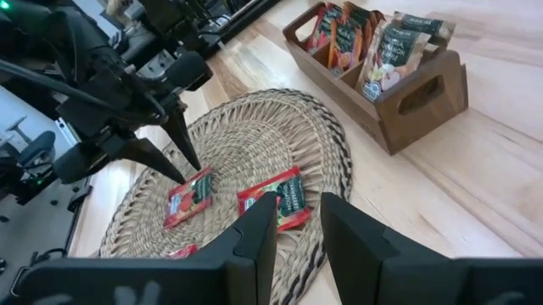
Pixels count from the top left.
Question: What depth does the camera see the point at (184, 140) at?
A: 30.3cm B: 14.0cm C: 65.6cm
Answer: A: 30.3cm

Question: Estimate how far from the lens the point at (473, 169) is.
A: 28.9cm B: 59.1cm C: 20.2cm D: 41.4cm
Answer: C: 20.2cm

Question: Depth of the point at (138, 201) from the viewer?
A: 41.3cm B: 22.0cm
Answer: A: 41.3cm

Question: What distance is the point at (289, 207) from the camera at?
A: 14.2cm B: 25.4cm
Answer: B: 25.4cm

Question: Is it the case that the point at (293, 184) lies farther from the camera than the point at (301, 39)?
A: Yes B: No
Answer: B: No

